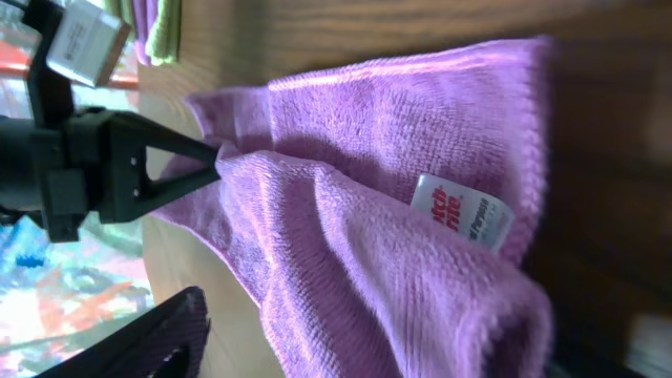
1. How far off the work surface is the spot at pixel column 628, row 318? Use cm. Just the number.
0.0
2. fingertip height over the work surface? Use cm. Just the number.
3.5
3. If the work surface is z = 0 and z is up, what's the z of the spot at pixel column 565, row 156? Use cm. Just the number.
0.0
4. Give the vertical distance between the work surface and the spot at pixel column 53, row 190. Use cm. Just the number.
10.6
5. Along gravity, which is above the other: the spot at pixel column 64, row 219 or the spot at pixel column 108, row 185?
spot at pixel column 64, row 219
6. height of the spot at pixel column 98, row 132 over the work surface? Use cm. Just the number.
8.4
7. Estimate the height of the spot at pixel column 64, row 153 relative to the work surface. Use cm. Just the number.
10.0
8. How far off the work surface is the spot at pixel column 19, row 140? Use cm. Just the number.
12.1
